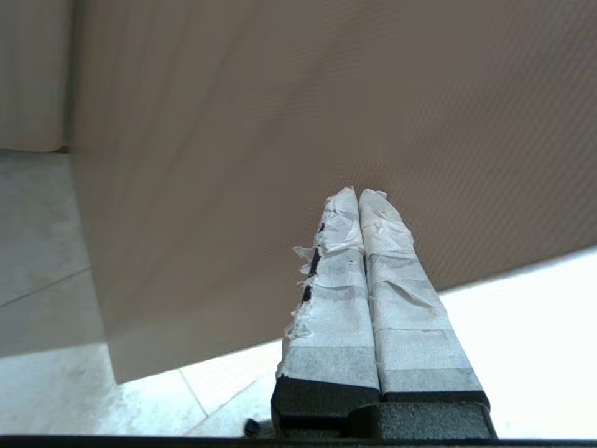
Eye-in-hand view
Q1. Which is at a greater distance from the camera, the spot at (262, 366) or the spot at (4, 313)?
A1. Looks like the spot at (262, 366).

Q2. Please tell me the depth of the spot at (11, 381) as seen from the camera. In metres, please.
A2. I'd say 0.623 metres.

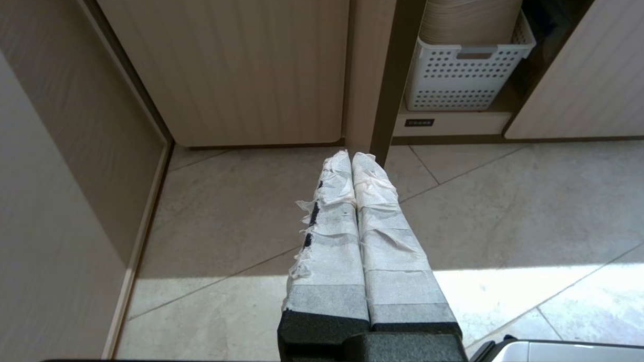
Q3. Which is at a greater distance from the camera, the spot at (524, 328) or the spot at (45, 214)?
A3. Looks like the spot at (524, 328).

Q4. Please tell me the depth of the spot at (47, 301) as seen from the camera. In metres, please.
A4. I'd say 0.493 metres.

